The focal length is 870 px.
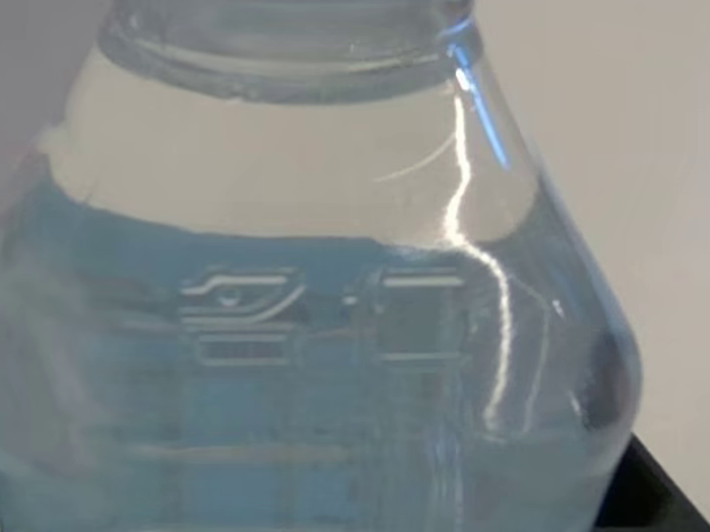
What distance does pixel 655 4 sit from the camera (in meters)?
0.515

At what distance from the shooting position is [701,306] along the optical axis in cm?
30.9

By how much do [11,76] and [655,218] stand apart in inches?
9.55

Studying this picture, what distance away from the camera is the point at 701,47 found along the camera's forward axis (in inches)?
18.63

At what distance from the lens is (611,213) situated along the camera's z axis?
35.2cm

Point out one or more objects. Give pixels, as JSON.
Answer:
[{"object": "soda water", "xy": [290, 373]}]

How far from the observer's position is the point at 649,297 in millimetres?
312

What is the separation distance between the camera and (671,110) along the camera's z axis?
0.418 m

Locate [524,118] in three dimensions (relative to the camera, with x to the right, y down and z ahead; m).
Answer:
(0.073, -0.065, 0.409)

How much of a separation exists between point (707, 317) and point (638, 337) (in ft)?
0.087

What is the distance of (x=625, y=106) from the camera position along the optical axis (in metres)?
0.420

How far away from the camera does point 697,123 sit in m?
0.409

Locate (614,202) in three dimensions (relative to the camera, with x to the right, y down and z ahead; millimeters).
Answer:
(97, -24, 357)
